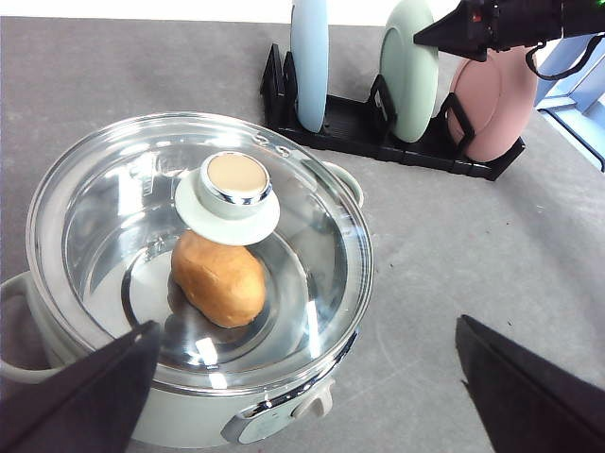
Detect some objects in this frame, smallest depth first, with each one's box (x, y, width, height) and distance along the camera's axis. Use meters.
- brown bread roll: [172, 231, 94, 96], 0.335 m
- clear glass lid: [27, 112, 345, 282], 0.343 m
- blue plate: [290, 0, 39, 132], 0.484 m
- green plate: [380, 0, 59, 143], 0.553 m
- pink plate: [447, 47, 91, 115], 0.614 m
- black dish rack: [261, 43, 265, 138], 0.689 m

